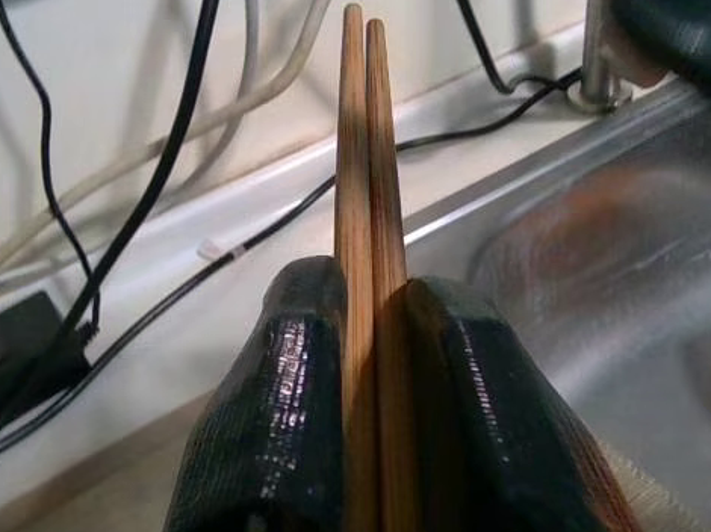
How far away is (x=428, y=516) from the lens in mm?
78

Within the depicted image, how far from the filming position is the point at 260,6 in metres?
0.345

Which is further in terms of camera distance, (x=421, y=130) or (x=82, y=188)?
(x=421, y=130)

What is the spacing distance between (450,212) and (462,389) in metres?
0.326

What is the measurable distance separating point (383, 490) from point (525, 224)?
1.098 feet

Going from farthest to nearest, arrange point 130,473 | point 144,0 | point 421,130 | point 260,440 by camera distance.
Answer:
point 421,130, point 144,0, point 130,473, point 260,440

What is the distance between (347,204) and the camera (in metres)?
0.120

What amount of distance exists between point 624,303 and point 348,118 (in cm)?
42.6

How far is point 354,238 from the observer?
114mm

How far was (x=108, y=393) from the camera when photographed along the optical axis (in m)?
0.323

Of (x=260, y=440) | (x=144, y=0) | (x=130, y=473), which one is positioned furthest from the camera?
(x=144, y=0)

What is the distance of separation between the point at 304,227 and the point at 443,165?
0.360 feet

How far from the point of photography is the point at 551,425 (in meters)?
0.066

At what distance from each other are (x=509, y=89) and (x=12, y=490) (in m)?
0.344

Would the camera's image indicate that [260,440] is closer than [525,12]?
Yes

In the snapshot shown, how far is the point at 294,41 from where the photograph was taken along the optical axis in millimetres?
371

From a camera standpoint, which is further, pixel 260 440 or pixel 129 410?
pixel 129 410

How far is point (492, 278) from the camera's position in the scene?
14.72 inches

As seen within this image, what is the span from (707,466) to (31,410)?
42.3 centimetres

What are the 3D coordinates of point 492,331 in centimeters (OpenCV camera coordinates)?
(1.7, 0.8, 7.6)

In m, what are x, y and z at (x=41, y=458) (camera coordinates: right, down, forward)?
(-0.154, 0.095, 0.296)

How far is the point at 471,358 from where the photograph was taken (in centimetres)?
7.1

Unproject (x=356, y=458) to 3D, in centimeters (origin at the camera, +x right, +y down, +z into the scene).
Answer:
(0.0, 2.6, 8.4)
